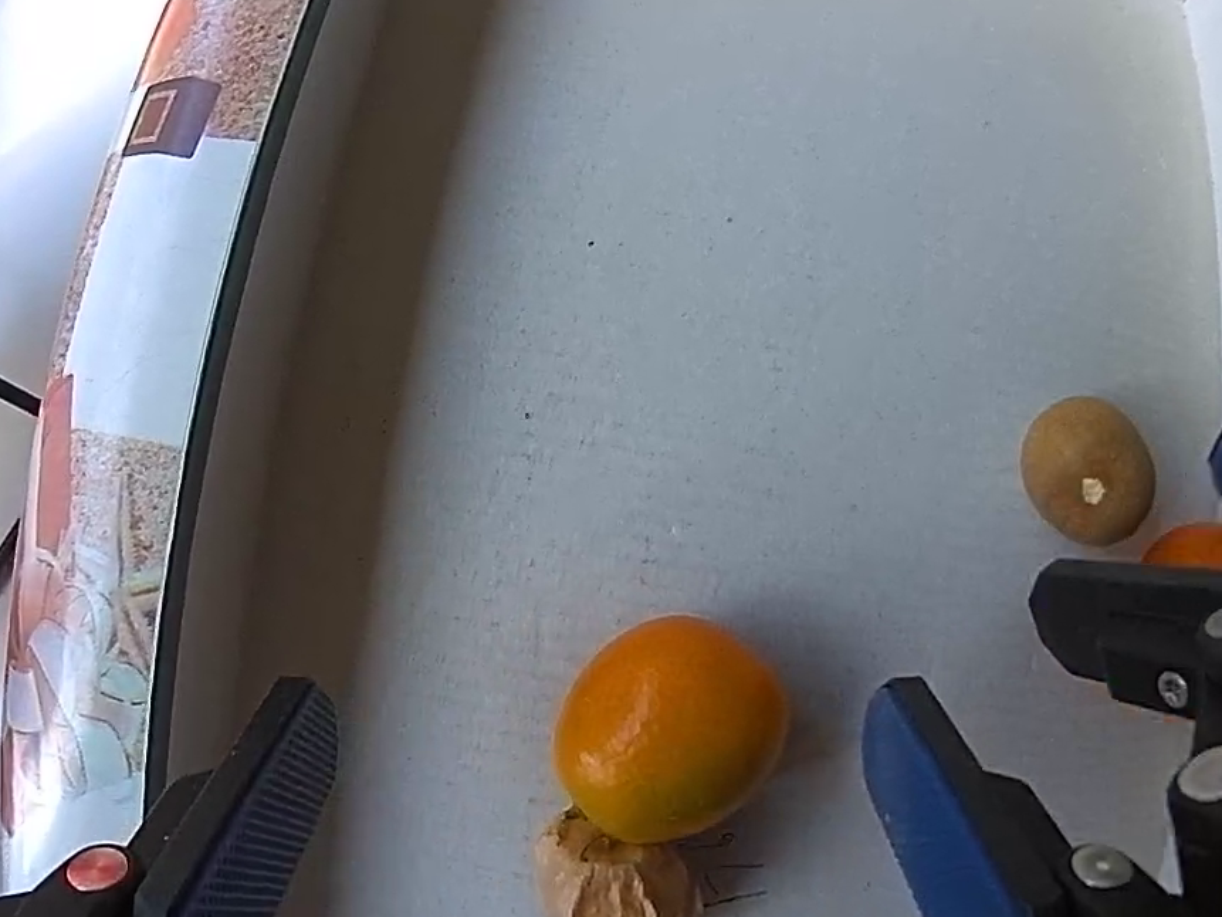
Q: From the camera's spot, on which side of the small orange at [670, 728] should I tell someone to look for the tan round fruit at [1087, 473], right or left?
A: right
Q: An instruction says 'move ___ from the tan round fruit at [1087, 473] to reach the small orange at [670, 728]' in the camera's view. Which word would make it wrong, left or right?
A: right
